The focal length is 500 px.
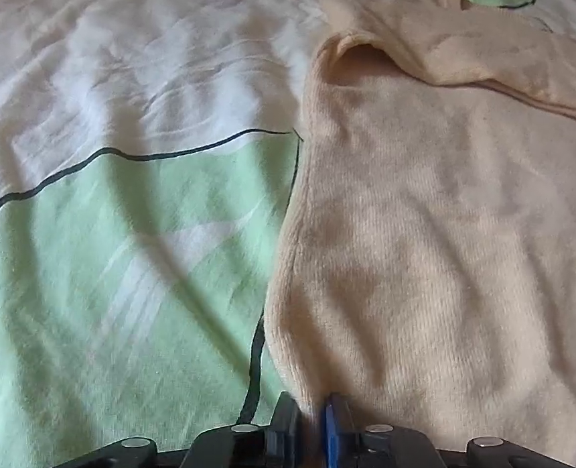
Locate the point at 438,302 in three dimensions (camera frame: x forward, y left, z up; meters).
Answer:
(0.179, -0.056, -0.025)

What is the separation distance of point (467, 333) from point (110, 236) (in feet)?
0.449

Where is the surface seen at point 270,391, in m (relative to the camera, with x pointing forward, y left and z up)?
(0.152, 0.006, -0.049)

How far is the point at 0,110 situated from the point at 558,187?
290 mm

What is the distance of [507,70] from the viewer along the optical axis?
29.5 cm

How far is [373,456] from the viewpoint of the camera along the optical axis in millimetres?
97

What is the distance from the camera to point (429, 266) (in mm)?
189

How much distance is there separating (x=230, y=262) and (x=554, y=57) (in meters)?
0.304

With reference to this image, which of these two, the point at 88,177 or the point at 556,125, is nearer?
the point at 88,177

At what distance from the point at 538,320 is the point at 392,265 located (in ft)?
0.202

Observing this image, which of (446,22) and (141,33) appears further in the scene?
(446,22)

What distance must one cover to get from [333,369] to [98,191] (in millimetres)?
117

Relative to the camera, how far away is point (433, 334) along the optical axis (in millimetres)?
170

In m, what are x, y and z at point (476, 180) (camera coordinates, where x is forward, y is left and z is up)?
(0.233, -0.092, 0.028)

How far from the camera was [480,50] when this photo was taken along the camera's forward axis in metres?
0.310

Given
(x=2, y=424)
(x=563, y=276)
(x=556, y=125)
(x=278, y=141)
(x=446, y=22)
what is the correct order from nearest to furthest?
(x=2, y=424) < (x=563, y=276) < (x=278, y=141) < (x=556, y=125) < (x=446, y=22)

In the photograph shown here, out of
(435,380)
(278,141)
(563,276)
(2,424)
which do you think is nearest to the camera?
(2,424)

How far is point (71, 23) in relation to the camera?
290 mm

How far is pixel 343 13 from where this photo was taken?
30.6 centimetres

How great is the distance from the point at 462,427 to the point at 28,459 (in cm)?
13.7

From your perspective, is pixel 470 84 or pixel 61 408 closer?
pixel 61 408

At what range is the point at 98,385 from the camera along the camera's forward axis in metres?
0.144

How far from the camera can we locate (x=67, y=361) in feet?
0.480
